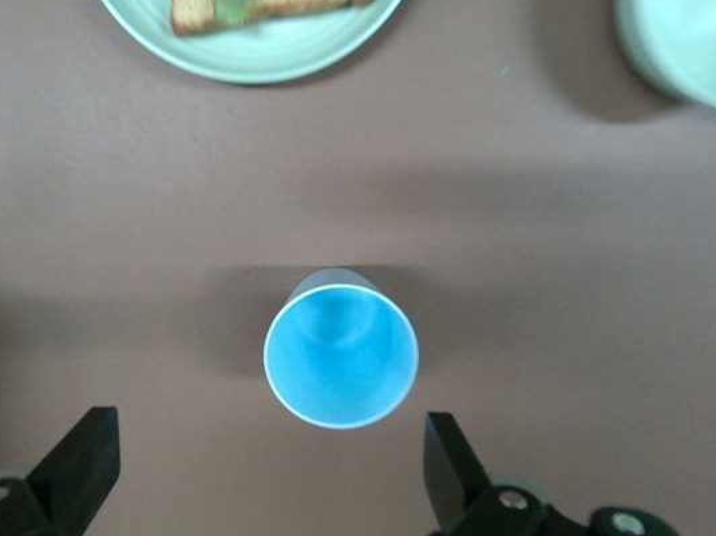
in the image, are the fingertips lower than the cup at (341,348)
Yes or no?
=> yes
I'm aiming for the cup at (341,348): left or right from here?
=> right
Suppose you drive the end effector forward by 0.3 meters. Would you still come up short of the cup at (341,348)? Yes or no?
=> no
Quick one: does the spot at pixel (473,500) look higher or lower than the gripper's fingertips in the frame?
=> lower
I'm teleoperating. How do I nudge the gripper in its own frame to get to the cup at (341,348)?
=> 0.034 meters right, 0.022 meters down, 0.177 meters forward
